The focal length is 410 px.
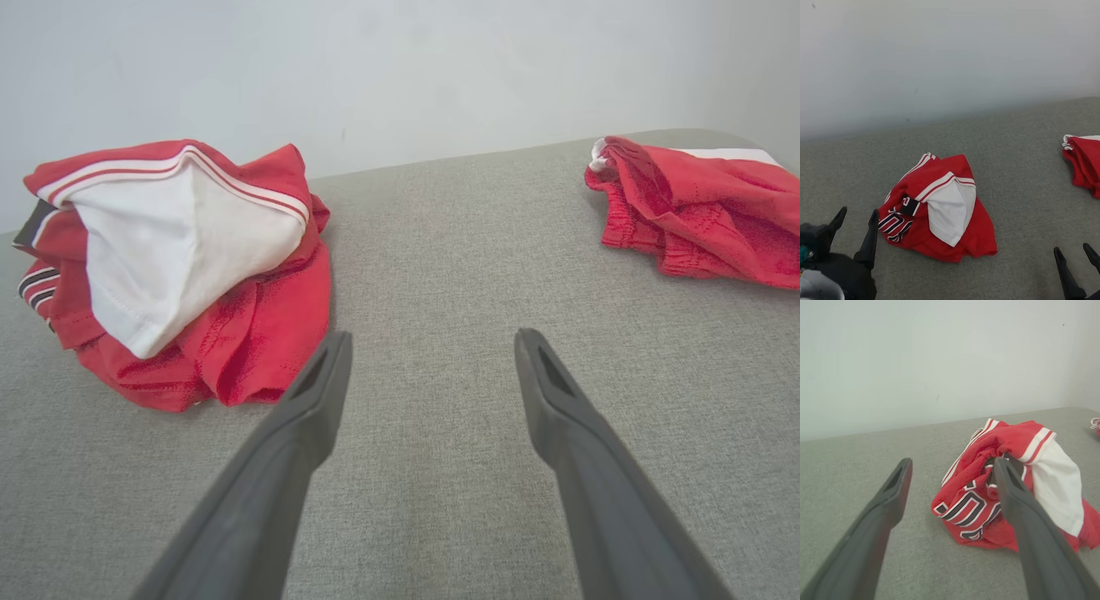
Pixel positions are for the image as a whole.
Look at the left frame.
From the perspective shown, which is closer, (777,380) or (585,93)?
(777,380)

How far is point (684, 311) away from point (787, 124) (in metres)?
0.581

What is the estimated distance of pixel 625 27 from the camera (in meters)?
0.494

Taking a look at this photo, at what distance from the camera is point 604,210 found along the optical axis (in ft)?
0.989

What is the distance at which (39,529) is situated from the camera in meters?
0.209

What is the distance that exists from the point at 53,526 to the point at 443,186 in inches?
14.14

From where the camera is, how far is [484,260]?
0.920ft

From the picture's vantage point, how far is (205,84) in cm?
58.7

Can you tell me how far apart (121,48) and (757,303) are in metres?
0.745

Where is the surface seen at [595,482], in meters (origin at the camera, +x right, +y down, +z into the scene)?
(0.033, 0.031, 0.062)

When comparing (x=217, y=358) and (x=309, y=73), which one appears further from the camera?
(x=309, y=73)

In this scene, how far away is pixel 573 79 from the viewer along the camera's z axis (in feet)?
1.758

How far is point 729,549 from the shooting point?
13.5 centimetres

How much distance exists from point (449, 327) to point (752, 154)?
0.948 feet

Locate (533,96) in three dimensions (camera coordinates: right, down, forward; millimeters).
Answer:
(184, -280, 555)

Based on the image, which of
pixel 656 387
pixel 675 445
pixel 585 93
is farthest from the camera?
pixel 585 93

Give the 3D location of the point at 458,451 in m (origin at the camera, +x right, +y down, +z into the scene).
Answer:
(0.028, 0.073, 0.187)

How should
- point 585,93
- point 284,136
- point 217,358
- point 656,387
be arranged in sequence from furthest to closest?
point 284,136 → point 585,93 → point 217,358 → point 656,387

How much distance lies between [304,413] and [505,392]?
0.142 meters

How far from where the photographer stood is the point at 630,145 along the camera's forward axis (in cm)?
26.0

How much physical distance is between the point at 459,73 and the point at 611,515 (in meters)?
0.597

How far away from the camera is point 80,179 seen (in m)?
0.225

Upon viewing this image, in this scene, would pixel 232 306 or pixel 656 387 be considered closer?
pixel 656 387
